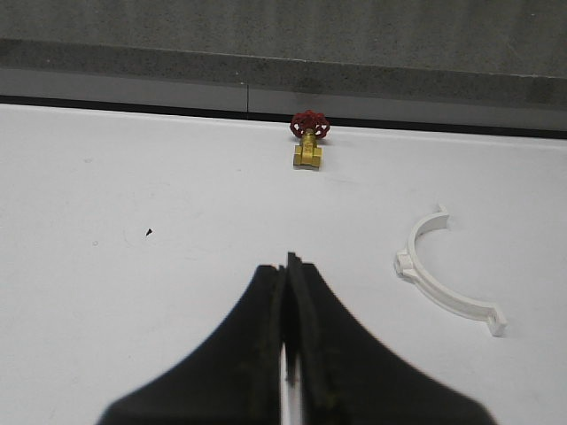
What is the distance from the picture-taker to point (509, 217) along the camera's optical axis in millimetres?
504

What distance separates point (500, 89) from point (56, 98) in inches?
24.12

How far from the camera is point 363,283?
0.421 metres

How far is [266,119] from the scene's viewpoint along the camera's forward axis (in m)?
0.633

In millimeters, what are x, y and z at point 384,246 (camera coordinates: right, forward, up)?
(105, 460, -57)

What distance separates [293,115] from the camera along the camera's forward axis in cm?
63.6

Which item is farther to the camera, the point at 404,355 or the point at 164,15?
the point at 164,15

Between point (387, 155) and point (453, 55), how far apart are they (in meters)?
0.164

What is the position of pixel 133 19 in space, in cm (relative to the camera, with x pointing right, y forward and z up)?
(-21.7, 62.8, 25.0)

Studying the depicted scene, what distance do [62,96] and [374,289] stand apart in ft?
1.653

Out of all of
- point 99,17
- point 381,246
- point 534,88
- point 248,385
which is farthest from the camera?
point 99,17

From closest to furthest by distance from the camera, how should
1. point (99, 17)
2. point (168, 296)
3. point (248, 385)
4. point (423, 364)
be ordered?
point (248, 385), point (423, 364), point (168, 296), point (99, 17)

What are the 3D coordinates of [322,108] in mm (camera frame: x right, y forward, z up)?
(54, 622, 121)

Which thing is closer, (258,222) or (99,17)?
(258,222)

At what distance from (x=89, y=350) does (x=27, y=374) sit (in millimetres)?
46

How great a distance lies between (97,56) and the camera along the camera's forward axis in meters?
0.570

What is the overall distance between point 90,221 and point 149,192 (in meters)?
0.070

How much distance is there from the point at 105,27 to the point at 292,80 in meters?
0.265

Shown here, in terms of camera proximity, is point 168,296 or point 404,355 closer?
point 404,355

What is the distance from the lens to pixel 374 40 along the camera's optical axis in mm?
626

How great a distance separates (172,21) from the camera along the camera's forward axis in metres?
0.632

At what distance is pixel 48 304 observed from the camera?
383 mm

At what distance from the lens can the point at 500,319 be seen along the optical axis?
37.7cm
